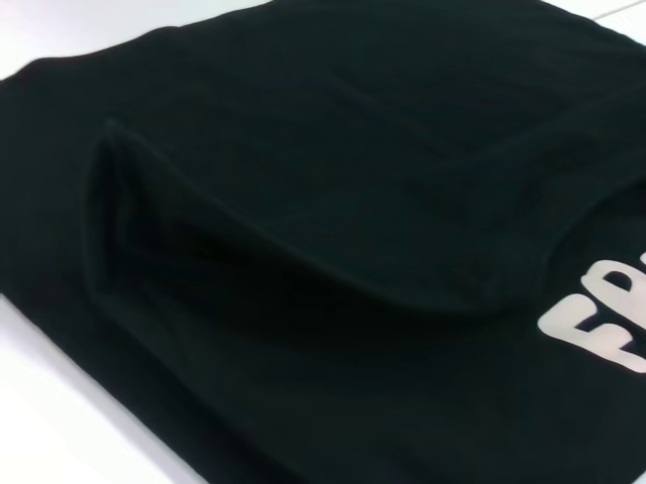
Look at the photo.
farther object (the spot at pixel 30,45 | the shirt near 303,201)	spot at pixel 30,45
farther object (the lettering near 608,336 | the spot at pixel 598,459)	lettering near 608,336
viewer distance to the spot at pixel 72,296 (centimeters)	26.8
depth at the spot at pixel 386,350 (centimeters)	25.8
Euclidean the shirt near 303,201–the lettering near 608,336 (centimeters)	16.0
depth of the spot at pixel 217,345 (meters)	0.253
